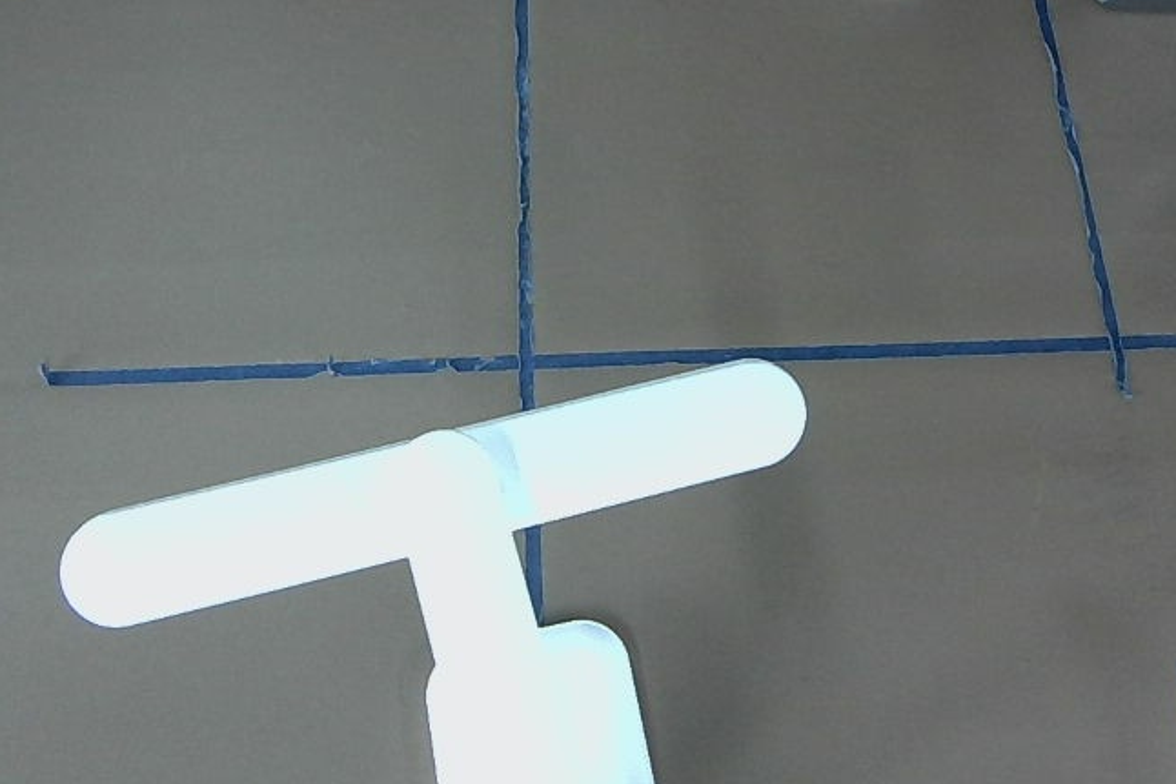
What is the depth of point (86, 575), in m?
0.443
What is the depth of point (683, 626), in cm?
77.6
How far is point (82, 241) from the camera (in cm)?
85.6
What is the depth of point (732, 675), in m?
0.758
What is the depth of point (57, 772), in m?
0.724
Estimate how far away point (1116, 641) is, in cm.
77.8
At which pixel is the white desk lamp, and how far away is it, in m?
(537, 737), 0.420 m
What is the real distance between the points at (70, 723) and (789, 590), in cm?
43.5
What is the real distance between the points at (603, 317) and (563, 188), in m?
0.100
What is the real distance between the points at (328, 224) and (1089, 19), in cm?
59.4
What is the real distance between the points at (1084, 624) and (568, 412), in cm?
47.3
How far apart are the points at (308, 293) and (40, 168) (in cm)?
21.5
